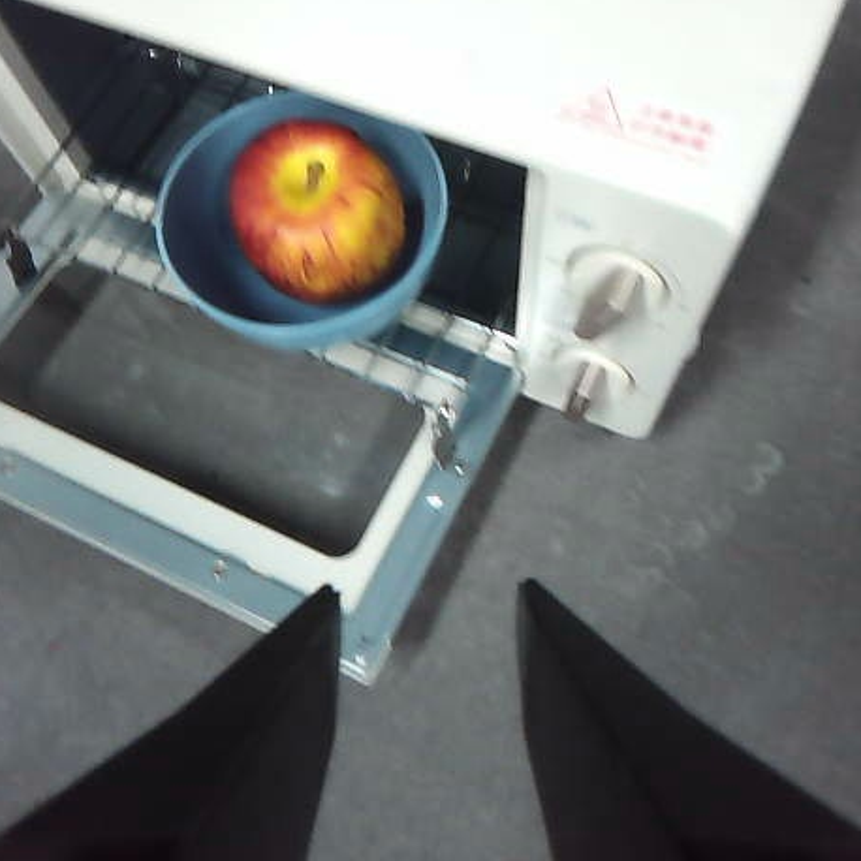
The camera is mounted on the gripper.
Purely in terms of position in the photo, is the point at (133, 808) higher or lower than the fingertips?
The point at (133, 808) is lower in the photo.
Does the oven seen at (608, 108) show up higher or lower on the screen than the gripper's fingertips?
The oven seen at (608, 108) is higher in the picture.
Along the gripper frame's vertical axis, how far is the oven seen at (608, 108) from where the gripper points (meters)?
In the gripper frame, the vertical correction needed to align with the oven seen at (608, 108) is 0.063 meters up.
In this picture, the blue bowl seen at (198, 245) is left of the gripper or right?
Left, judging by the image.
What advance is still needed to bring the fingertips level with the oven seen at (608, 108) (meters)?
Roughly 0.179 meters.
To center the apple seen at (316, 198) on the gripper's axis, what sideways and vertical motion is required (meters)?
Move the gripper 0.043 meters left and 0.028 meters up.
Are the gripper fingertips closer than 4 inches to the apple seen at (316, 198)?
no
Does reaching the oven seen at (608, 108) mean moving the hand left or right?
For the oven seen at (608, 108), it's right.
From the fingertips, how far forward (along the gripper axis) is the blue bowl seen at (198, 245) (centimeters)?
About 25.2 centimeters.
